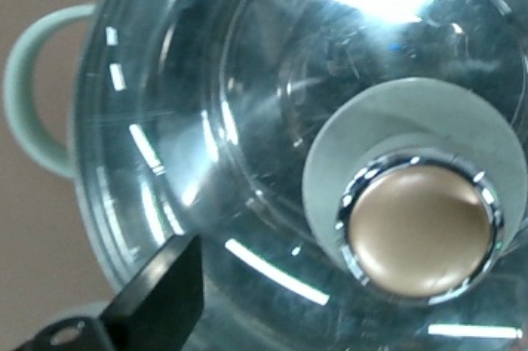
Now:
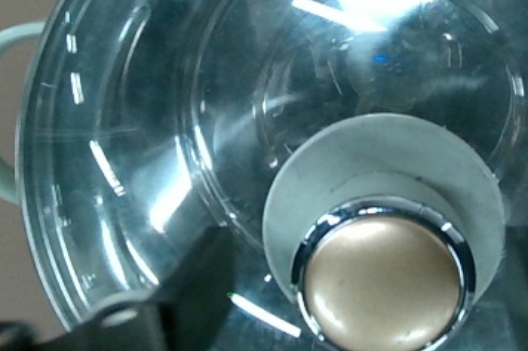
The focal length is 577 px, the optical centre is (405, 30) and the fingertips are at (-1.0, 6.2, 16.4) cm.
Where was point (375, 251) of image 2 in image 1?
[412, 200]
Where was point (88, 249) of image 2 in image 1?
[133, 223]
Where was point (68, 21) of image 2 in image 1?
[110, 16]
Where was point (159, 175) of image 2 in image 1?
[192, 156]
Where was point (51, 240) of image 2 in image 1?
[100, 215]
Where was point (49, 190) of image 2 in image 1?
[98, 170]
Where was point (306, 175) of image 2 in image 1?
[343, 137]
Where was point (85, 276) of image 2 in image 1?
[130, 248]
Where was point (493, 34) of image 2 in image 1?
[506, 16]
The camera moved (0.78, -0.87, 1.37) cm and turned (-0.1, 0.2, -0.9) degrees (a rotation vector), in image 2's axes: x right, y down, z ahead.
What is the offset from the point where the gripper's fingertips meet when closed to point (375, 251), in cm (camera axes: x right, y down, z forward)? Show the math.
In image 1: (412, 200)
Lens distortion: small
With the camera's turn undone = (412, 200) rotated by (0.1, -0.2, 0.9) degrees = (407, 199)
Parallax in y = 199 - 251 = -52 px
Pixels from centre = 199 - 30 = 169 px
Depth = (focal length * move down - pixels from centre * move ahead) / parallax = (577 * (-0.87) - 169 * 1.37) / (-52) = (-501.99 - 231.53) / (-52) = -733.52 / (-52) = 14.1 cm
Right of the camera = (x - centre x) * depth / focal length = (375 - 405) * 14.1 / 577 = -0.7 cm
Down from the camera = (y - centre y) * depth / focal length = (251 - 30) * 14.1 / 577 = 5.4 cm
Offset = (right, down, depth) - fingertips = (-0.7, 5.4, 14.1) - (-1.0, 6.2, 16.4) = (0.3, -0.8, -2.3) cm
Is that point where the fingertips would close? yes
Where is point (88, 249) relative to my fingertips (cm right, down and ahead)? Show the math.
In image 1: (133, 223)
Lens distortion: small
With the camera's turn undone = (133, 223) rotated by (0.1, -0.2, 0.9) degrees = (128, 218)
Parallax in x = 128 - 88 = 40 px
Pixels from centre = 128 - 405 = -277 px
Depth = (focal length * move right - pixels from centre * move ahead) / parallax = (577 * 0.78 - (-277) * 1.37) / 40 = (450.06 - (-379.49)) / 40 = 829.55 / 40 = 20.7 cm
Right of the camera ~ -11.5 cm
Down from the camera ~ 8.0 cm
Offset = (right, down, depth) - fingertips = (-11.5, 8.0, 20.7) - (-1.0, 6.2, 16.4) = (-10.5, 1.8, 4.3) cm
Is that point where the fingertips would close? no
